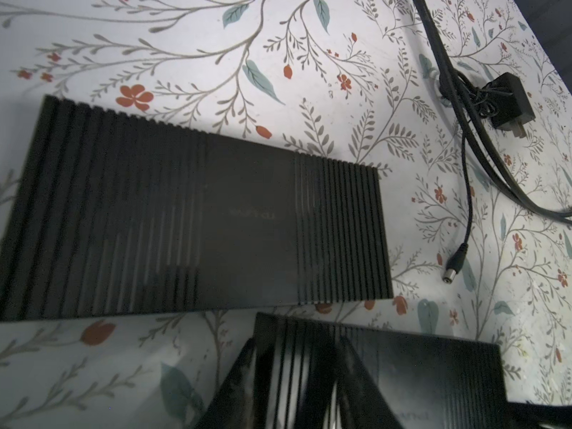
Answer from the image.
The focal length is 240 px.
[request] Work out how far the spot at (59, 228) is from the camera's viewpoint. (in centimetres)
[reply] 7.5
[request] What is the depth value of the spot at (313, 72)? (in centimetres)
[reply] 17.1
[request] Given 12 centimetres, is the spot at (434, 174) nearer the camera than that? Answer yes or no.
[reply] no
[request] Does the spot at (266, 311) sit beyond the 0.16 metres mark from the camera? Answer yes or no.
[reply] no
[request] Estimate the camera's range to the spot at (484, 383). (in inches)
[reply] 4.6
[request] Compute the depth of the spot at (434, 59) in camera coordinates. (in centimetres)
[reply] 24.5
